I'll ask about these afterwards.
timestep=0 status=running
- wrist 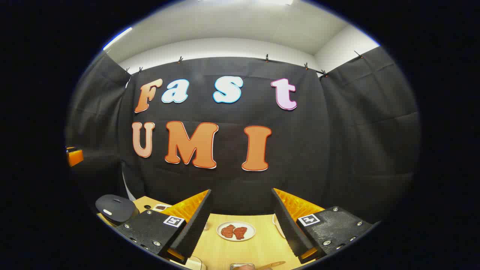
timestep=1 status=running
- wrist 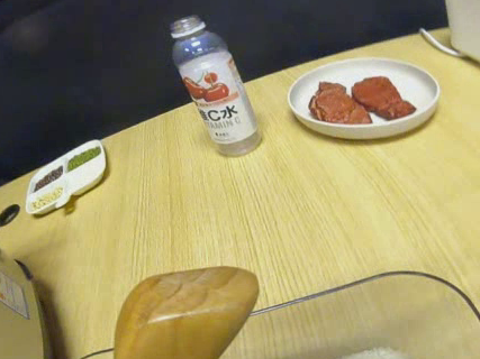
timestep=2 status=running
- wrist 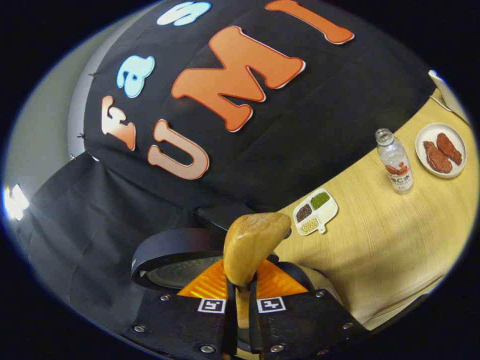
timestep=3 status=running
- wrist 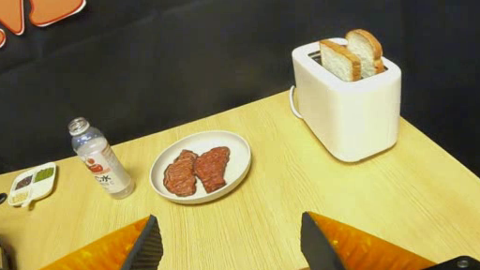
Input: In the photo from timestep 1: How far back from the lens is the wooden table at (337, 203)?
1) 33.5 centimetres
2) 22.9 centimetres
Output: 1)
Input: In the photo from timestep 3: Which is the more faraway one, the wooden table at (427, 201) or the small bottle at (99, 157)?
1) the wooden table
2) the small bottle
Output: 2)
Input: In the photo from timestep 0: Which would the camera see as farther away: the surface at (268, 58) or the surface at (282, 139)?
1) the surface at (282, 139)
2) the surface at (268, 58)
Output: 2)
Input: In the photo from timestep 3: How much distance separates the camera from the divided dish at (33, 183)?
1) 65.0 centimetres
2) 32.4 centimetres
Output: 1)
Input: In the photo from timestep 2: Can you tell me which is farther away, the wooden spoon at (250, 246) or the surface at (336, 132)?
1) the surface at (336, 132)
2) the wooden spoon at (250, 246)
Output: 1)
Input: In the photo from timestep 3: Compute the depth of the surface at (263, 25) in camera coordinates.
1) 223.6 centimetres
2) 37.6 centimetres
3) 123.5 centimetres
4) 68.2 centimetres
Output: 4)
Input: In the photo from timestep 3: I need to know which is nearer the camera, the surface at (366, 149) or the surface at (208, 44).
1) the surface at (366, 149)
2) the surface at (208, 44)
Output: 1)
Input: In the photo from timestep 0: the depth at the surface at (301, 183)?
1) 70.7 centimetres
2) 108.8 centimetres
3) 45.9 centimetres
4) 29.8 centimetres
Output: 1)
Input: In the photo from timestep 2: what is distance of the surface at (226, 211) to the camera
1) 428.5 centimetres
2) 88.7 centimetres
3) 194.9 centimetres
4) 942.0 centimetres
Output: 2)
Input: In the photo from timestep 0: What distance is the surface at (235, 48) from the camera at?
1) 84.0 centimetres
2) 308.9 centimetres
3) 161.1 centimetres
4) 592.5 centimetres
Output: 1)
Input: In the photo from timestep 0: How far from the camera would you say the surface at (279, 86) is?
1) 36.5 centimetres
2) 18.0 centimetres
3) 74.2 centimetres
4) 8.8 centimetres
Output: 3)
